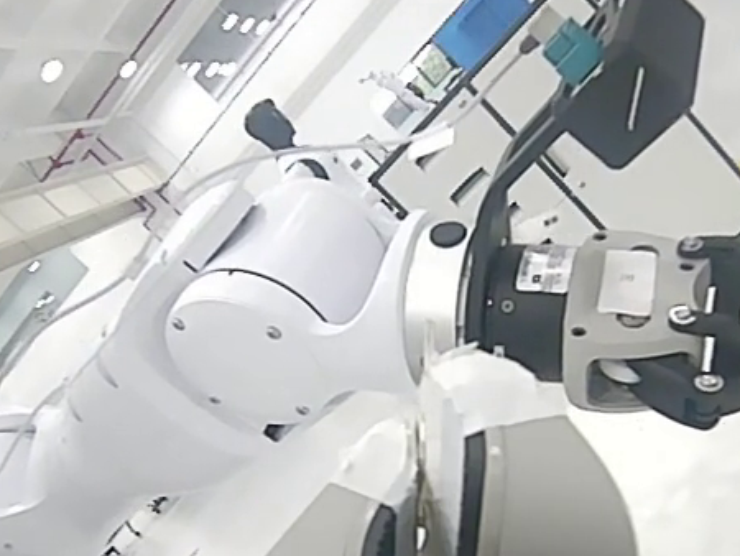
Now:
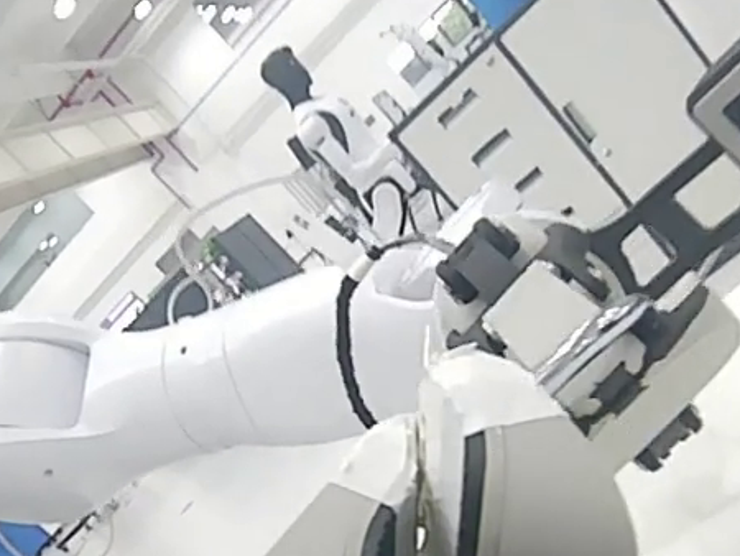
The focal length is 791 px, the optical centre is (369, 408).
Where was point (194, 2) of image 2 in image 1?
[179, 59]
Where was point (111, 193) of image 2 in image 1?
[104, 248]
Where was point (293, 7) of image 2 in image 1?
[274, 60]
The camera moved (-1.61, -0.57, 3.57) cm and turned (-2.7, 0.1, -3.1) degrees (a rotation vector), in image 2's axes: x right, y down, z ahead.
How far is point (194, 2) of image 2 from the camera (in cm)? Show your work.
Match in image 1: (179, 59)
Lens distortion: small
Corrected for the turn = (179, 59) rotated by (2.7, -0.1, 3.1) degrees = (194, 3)
Shift in y = 3 - 2 = 1 px, too small to triangulate
Depth by eye ~ 551.8 cm
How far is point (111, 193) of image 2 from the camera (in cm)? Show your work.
Match in image 1: (104, 248)
Lens distortion: small
Corrected for the turn = (104, 248) rotated by (2.7, -0.1, 3.1) degrees = (110, 194)
Shift in x = 110 - 111 = -1 px, too small to triangulate
Depth by eye ~ 564.8 cm
